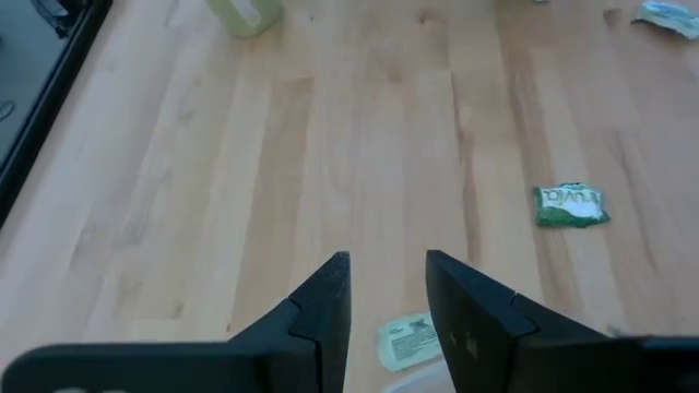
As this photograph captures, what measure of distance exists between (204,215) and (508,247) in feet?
0.859

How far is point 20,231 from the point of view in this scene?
0.374 meters

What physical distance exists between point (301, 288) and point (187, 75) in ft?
1.404

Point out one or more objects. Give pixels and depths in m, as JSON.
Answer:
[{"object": "pale packet", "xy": [406, 338], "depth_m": 0.243}]

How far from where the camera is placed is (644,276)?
229mm

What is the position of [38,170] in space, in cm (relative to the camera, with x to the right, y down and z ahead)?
(-36.8, -3.5, 41.1)

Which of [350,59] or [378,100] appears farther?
[350,59]

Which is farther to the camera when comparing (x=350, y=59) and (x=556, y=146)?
(x=350, y=59)

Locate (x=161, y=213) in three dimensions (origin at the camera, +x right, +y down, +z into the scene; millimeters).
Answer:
(-186, 13, 341)

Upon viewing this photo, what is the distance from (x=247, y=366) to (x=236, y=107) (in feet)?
1.260

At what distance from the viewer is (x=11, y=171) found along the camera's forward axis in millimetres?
408

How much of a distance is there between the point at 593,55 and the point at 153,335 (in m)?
0.449

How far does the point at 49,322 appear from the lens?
316 mm

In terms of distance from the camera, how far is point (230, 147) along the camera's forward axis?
0.358m

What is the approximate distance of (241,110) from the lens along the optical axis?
37.8 centimetres

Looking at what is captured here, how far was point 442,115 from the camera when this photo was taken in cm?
31.9

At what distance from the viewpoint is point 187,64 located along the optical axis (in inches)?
17.08

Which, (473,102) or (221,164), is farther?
(221,164)
